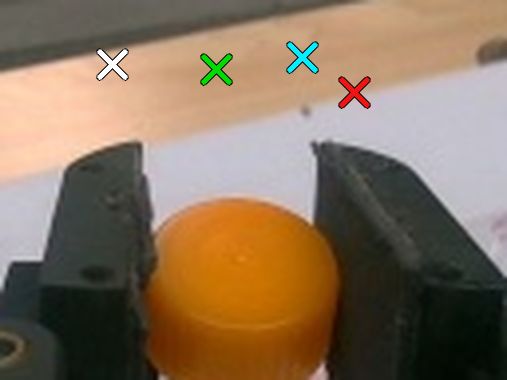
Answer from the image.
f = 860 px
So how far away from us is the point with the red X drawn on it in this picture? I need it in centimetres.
44.2 centimeters

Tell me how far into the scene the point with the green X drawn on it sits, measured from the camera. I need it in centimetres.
44.4 centimeters

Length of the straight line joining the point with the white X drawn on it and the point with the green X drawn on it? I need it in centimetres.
5.3 centimeters

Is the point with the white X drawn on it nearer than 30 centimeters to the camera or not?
no

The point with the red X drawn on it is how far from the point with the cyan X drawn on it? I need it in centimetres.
3.7 centimeters

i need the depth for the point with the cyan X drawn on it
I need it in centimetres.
46.1 centimeters

